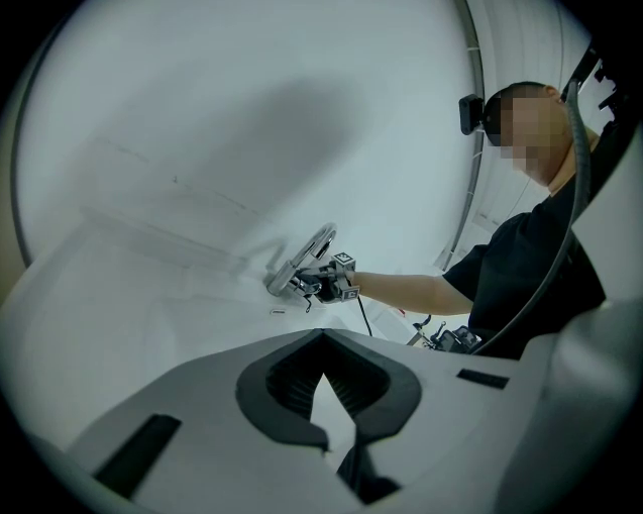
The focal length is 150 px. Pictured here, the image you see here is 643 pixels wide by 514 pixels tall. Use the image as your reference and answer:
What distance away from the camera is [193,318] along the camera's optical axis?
0.771 ft

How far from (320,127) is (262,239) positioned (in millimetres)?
328

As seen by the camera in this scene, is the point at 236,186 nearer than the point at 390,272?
Yes

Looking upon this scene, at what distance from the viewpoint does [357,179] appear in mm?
467

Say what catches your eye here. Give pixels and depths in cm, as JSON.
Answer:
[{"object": "faucet", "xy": [283, 278], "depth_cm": 42.1}]

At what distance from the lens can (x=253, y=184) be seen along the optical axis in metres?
0.309

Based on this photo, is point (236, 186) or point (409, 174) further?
point (409, 174)

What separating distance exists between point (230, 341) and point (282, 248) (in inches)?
11.13

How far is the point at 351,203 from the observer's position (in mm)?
511

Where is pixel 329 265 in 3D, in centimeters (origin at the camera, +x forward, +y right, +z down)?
(49.5, 2.6, 2.6)

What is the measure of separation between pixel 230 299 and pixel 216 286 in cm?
4.7

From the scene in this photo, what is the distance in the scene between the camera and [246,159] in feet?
0.886

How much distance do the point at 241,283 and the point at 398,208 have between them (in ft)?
2.500

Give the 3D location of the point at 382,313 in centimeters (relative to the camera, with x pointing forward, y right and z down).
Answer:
(106.6, 45.6, 42.8)

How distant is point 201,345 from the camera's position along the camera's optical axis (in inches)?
9.17

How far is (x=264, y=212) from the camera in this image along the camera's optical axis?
0.360 m

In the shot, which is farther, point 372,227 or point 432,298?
point 372,227

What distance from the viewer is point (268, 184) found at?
32.6 cm
